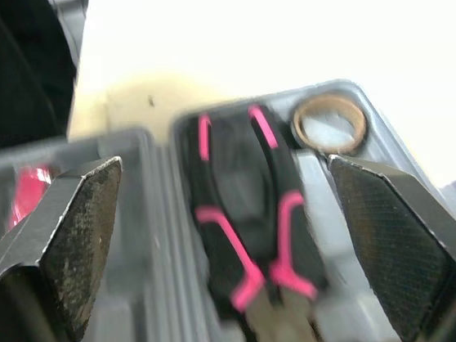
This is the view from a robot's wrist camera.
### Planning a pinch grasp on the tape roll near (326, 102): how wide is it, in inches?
Approx. 1.5in

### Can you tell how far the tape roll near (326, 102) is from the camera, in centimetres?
Approx. 18.2cm

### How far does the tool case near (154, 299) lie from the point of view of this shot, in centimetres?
Approx. 13.9cm

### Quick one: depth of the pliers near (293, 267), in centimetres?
Approx. 13.7cm

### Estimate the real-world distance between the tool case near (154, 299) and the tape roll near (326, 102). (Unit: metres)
Approx. 0.138m

